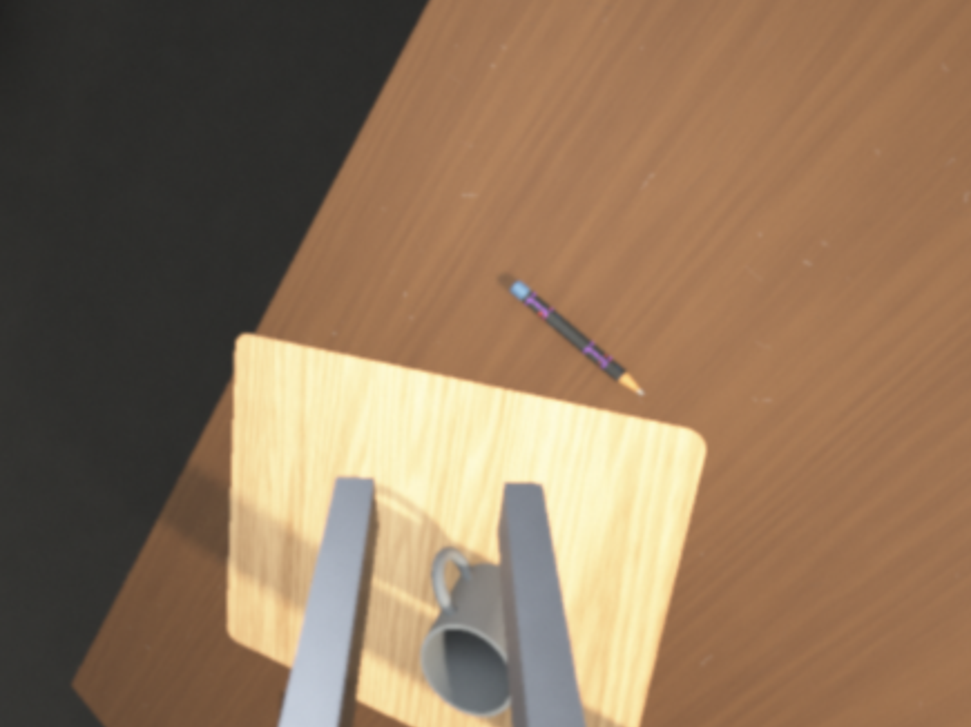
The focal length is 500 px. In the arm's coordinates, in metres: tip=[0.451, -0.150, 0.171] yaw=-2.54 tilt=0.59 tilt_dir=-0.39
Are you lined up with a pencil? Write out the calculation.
Pencil: pixel (574, 335)
Spot straight below the gripper: (571, 336)
Gap right in the image ≈ 0.002 m
Gap up in the image ≈ 0.001 m
Image right, in the arm's axes = (cos(yaw), sin(yaw)) = (cos(-2.54), sin(-2.54)) = (-0.824, -0.566)
Image up, in the arm's axes = (-sin(yaw), cos(yaw)) = (0.566, -0.824)
Move = gap right × image right + gap up × image up = 0.002 × (-0.824, -0.566) + 0.001 × (0.566, -0.824) = (-0.001, -0.002) m
Target = tip + move = (0.451, -0.150) + (-0.001, -0.002) = (0.450, -0.152) m
Distance to move = √((-0.001)² + (-0.002)²) = 0.002 m
Lined up (within 0.02 m)? 0.002 < 0.02, so yes
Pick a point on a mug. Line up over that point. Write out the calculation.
Mug: pixel (460, 652)
Spot straight below the gripper: (571, 336)
Gap right in the image ≈ -0.067 m
Gap up in the image ≈ -0.260 m
Image right, in the arm's axes = (cos(yaw), sin(yaw)) = (cos(-2.54), sin(-2.54)) = (-0.824, -0.566)
Image up, in the arm's axes = (-sin(yaw), cos(yaw)) = (0.566, -0.824)
Move = gap right × image right + gap up × image up = -0.067 × (-0.824, -0.566) + (-0.260) × (0.566, -0.824) = (-0.092, 0.252) m
Target = tip + move = (0.451, -0.150) + (-0.092, 0.252) = (0.359, 0.102) m
Distance to move = √((-0.092)² + 0.252²) = 0.268 m
Lined up before moving (within 0.02 m)? 0.268 ≥ 0.02, so no
